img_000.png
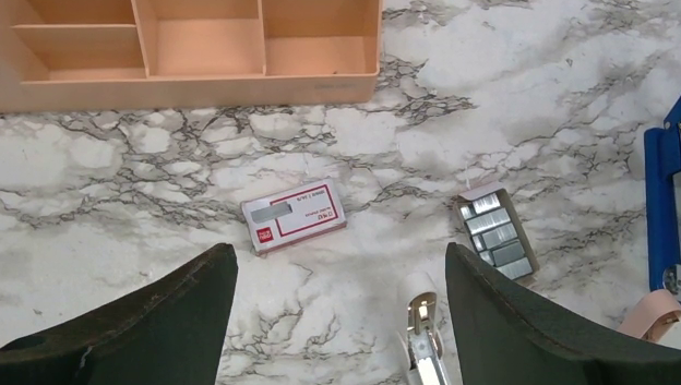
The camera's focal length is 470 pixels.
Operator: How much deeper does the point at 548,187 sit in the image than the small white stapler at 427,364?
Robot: 6.7 cm, approximately.
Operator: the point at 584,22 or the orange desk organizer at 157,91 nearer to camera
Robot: Closer: the orange desk organizer at 157,91
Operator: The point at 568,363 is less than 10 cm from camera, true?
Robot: Yes.
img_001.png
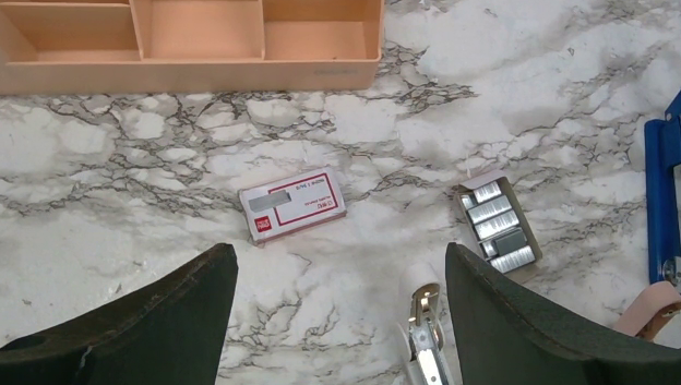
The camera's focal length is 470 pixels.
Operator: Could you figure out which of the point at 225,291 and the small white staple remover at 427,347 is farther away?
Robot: It's the small white staple remover at 427,347.
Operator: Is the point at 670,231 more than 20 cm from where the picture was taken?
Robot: Yes.
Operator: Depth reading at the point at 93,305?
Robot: Its depth is about 31.4 cm.
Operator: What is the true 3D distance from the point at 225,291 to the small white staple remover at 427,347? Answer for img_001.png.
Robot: Best guess: 20.8 cm.
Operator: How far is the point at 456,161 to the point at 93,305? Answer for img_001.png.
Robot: I'd say 27.6 cm.
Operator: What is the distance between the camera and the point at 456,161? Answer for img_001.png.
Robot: I'd estimate 36.7 cm.
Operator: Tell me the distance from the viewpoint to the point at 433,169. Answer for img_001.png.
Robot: It's 36.3 cm away.
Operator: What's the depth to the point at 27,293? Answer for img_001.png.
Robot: That's 31.2 cm.
